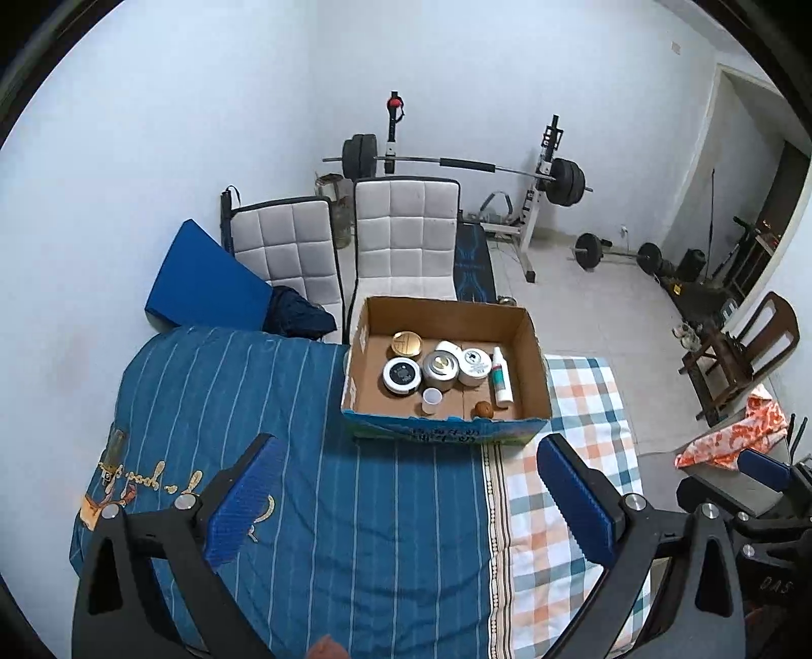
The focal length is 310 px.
Query: In the real world, how wide is the silver-lidded jar located at (441,367)? Reply in plain English.
Result: The true width of the silver-lidded jar located at (441,367) is 67 mm.
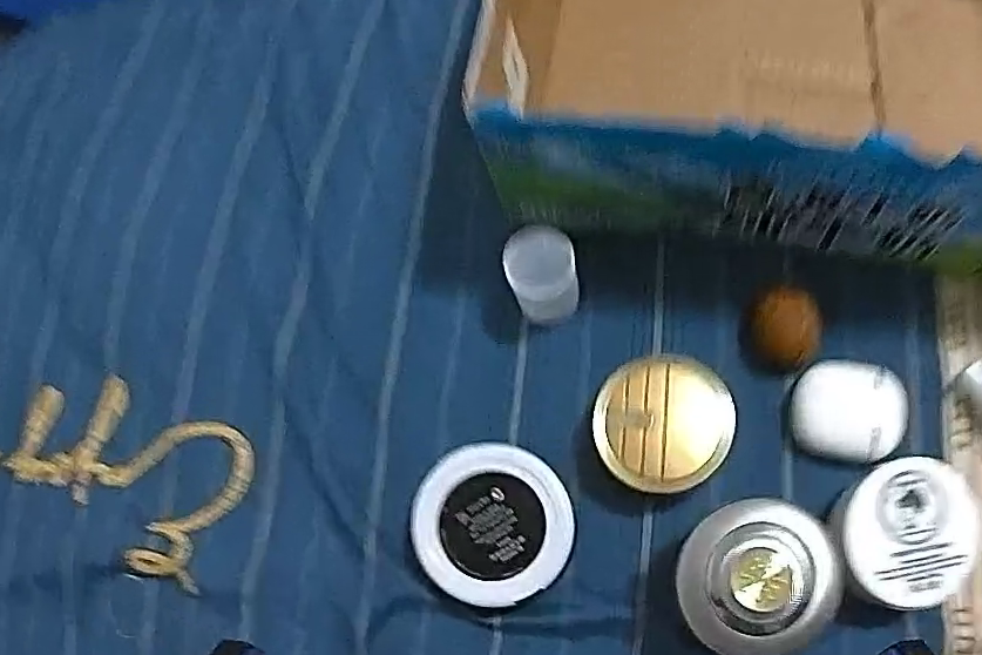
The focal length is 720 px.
Query: In the real world, how wide is the gold round tin located at (659,412)? Reply in plain English.
Result: The true width of the gold round tin located at (659,412) is 63 mm.
